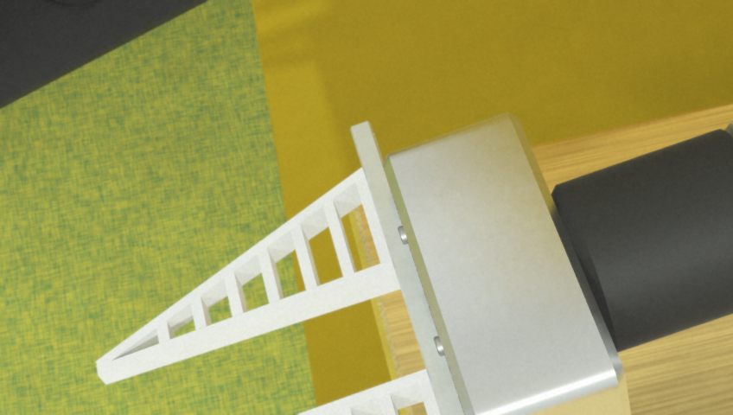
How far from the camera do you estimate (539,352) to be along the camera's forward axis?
0.996ft

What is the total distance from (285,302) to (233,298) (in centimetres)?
1.5

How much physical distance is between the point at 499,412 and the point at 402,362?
0.472 feet

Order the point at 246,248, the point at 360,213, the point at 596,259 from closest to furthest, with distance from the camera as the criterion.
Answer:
the point at 596,259 < the point at 360,213 < the point at 246,248

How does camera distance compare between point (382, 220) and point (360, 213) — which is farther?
point (360, 213)

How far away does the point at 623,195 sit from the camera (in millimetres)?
321

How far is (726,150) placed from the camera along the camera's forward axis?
12.68 inches

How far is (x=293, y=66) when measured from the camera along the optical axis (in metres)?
0.749

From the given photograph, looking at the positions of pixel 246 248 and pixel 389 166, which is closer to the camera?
pixel 389 166

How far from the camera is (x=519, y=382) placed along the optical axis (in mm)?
301

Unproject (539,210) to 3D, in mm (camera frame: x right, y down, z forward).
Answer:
(43, 1, 325)

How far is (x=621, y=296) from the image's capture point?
1.039 feet

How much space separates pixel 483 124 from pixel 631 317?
0.064 m

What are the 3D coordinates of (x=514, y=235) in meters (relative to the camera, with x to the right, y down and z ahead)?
(0.036, 0.007, 0.322)

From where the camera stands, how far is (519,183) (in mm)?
331

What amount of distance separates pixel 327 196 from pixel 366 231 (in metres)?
0.102

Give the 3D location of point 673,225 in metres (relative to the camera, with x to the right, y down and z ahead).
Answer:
(0.074, 0.004, 0.315)

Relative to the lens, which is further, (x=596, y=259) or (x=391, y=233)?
(x=391, y=233)

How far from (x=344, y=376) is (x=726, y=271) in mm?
954

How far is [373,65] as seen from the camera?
2.520ft

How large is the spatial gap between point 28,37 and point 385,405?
1334 millimetres

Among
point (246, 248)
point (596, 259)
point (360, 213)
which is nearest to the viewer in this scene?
point (596, 259)

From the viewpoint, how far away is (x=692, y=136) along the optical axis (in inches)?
18.85
